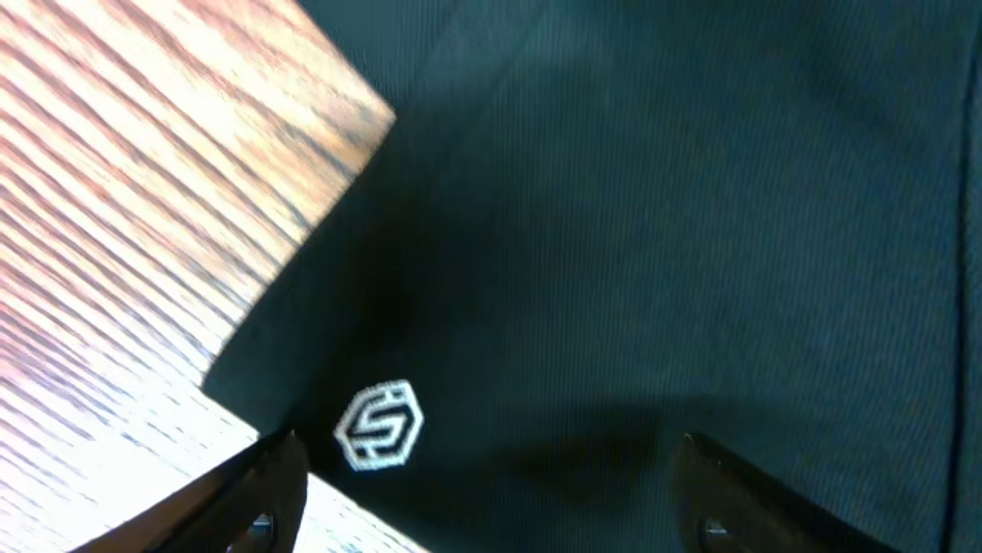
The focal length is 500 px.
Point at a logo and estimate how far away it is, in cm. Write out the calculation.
Pixel: (376, 432)
Endpoints: (341, 444), (421, 412)
Span in the image = sqrt((421 - 341)**2 + (444 - 412)**2) = 86 px
Actual span ~ 1.9 cm
Distance = focal length * actual span / span in the image = 500 * 1.9 / 86 = 11.0 cm
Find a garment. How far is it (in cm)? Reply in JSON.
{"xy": [642, 248], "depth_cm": 10.7}
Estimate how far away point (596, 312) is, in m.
0.107
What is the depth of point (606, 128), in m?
0.104
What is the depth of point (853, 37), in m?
0.103
